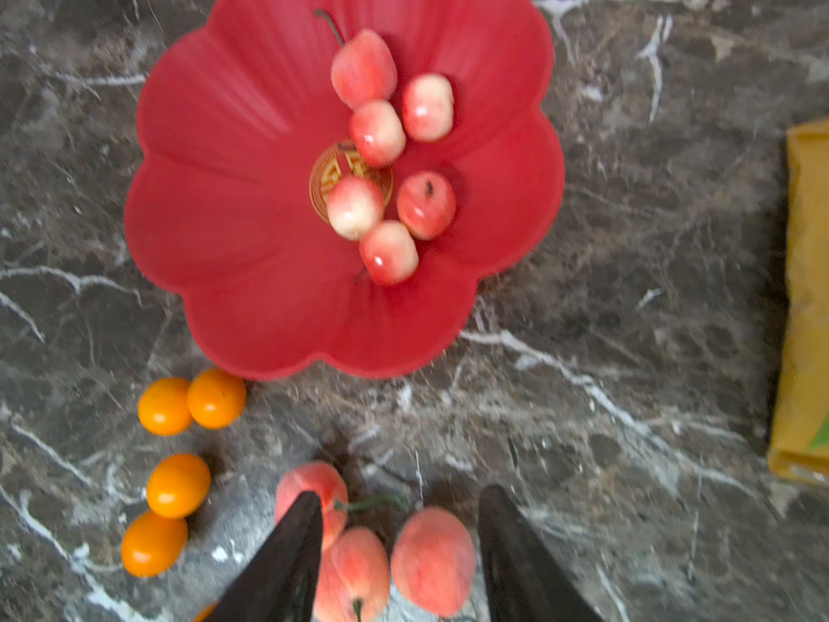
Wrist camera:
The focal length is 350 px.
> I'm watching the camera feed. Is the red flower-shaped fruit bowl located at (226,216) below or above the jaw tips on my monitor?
above
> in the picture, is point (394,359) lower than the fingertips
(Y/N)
N
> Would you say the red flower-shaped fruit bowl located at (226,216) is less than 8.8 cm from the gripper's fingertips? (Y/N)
N
